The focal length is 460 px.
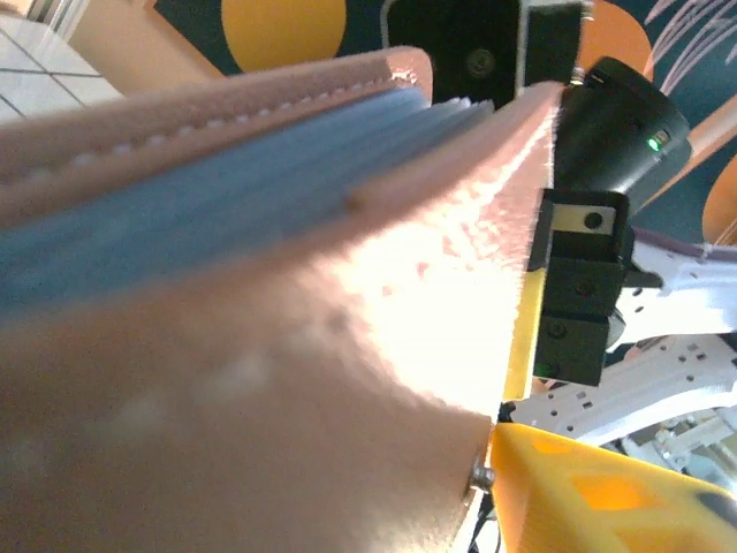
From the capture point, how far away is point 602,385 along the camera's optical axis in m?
0.412

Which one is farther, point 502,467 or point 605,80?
point 605,80

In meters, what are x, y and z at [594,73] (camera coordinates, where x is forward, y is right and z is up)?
(0.209, 0.106, 0.095)

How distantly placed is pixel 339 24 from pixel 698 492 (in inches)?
26.99

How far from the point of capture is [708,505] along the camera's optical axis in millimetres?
61

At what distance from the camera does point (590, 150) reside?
0.206 metres

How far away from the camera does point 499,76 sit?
144 millimetres

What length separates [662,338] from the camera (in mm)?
415

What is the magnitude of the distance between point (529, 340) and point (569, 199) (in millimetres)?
71

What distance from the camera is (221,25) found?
645 millimetres

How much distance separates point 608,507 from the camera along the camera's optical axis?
2.73 inches

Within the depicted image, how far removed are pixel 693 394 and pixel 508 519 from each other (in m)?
0.393

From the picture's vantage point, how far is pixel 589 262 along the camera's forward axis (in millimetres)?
154

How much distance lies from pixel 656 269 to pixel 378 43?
1.628 ft

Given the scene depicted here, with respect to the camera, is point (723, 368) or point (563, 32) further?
point (723, 368)

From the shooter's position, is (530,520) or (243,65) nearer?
(530,520)

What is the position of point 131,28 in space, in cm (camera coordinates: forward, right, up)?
(66.0, -34.3, 36.7)
